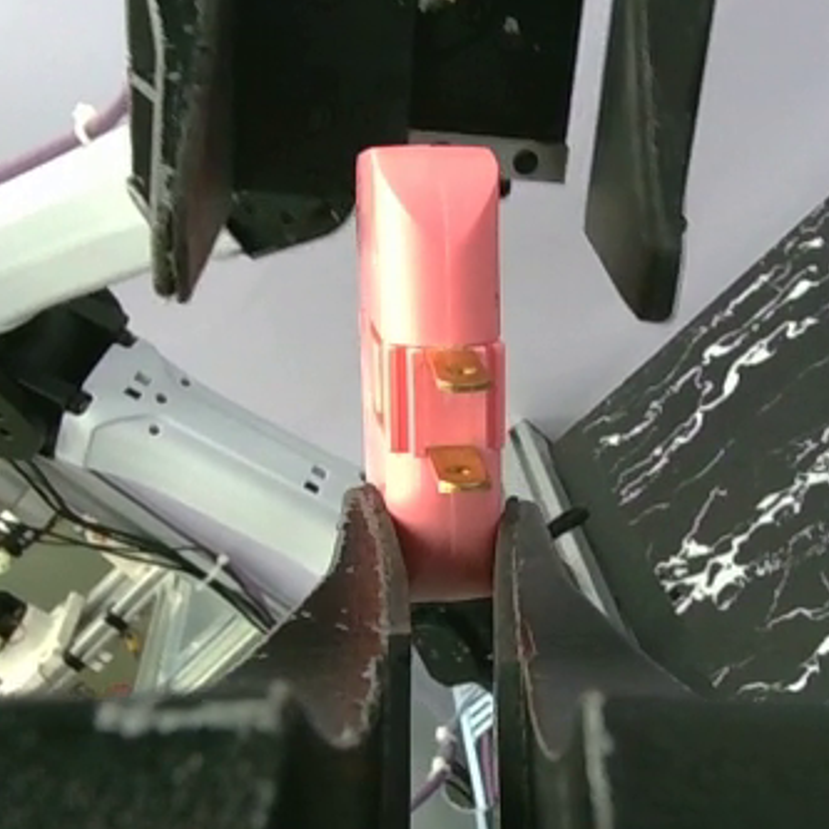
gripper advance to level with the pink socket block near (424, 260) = 0.4 inches
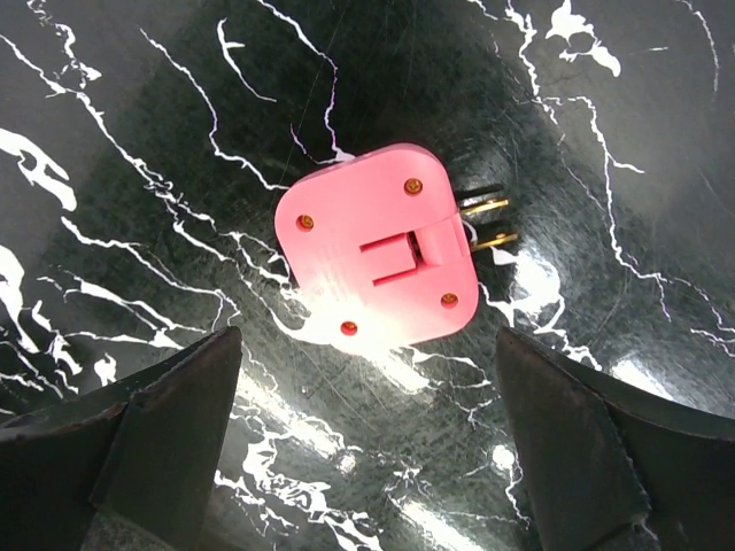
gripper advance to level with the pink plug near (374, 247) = 0.8 inches
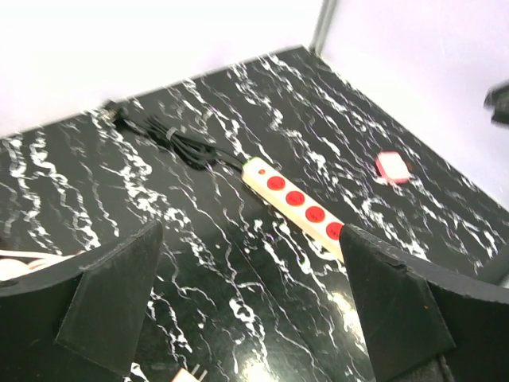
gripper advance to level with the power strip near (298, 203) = 10.2 inches
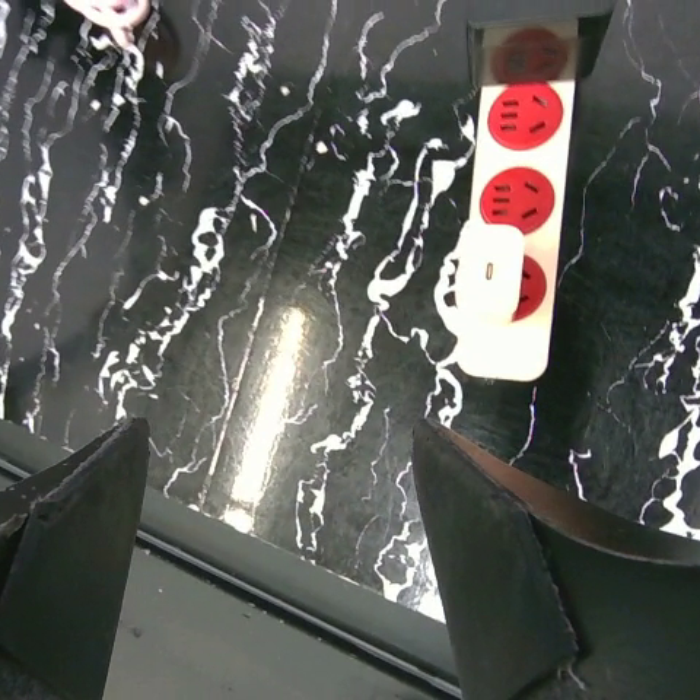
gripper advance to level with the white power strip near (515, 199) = 6.7 inches
